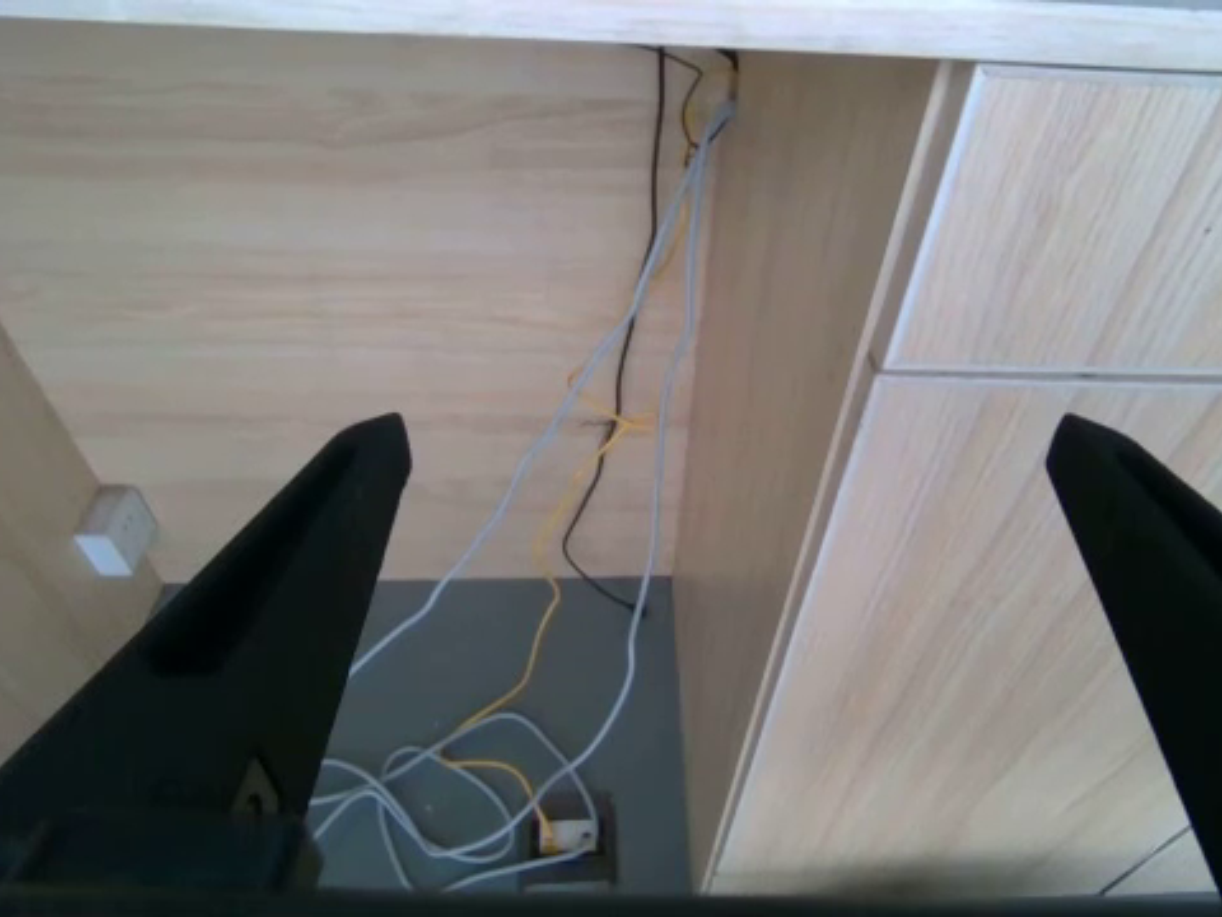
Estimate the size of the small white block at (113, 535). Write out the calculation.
Actual size ≈ 10.8 cm
Endpoints: (95, 568), (138, 493)
Apparent size = sqrt((138 - 95)^2 + (568 - 493)^2) = 86 px
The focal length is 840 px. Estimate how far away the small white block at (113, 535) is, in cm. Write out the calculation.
Depth = focal length * actual size / apparent size = 840 * 10.8 / 86 = 105.5 cm
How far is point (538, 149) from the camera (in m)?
0.804
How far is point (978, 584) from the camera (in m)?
0.489
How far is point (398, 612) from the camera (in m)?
1.217
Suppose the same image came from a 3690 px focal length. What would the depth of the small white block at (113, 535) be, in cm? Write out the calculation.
Depth = focal length * actual size / apparent size = 3690 * 10.8 / 86 = 463.4 cm
